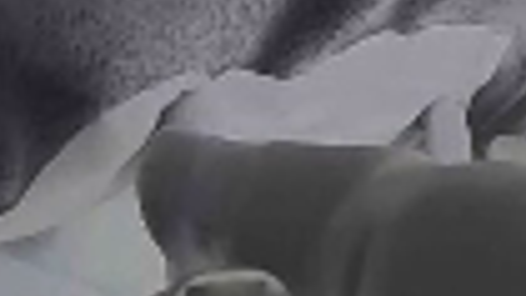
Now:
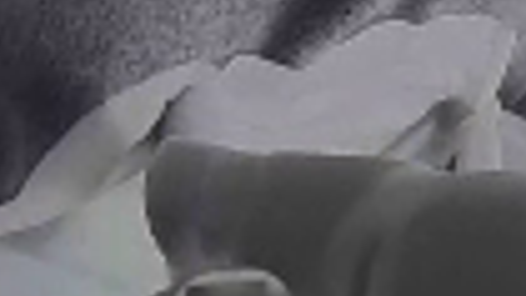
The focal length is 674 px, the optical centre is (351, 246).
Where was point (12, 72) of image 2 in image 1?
[11, 90]
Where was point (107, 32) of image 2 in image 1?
[103, 49]
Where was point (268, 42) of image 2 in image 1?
[261, 55]
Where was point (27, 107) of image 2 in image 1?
[26, 121]
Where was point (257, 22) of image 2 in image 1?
[251, 36]
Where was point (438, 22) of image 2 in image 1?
[429, 33]
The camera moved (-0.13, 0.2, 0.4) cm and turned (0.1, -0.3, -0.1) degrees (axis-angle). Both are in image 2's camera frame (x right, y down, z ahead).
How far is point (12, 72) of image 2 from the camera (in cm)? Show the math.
Match in image 1: (11, 90)
Lens distortion: too large to triangulate
Estimated depth ≈ 10.3 cm
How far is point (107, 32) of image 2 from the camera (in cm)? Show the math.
Match in image 1: (103, 49)
Lens distortion: too large to triangulate
Estimated depth ≈ 11.2 cm
